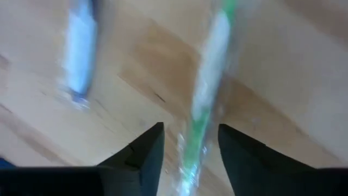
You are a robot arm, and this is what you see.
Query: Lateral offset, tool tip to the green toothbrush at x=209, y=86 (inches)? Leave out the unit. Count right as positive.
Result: +0.4
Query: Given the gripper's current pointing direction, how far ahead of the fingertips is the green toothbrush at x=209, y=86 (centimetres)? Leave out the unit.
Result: 0.7
